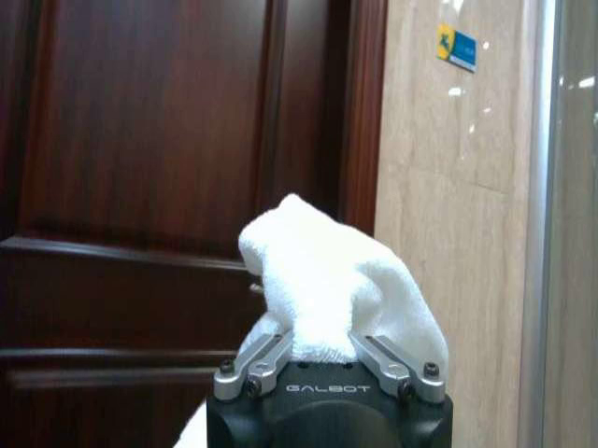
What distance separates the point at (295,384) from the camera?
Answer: ~0.126 meters.
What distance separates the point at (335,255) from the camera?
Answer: ~0.184 meters.
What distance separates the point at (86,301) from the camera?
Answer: ~0.524 meters.
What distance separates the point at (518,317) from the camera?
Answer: ~0.769 meters.
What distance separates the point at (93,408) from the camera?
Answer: ~0.525 meters.
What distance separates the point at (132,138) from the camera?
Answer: ~0.554 meters.
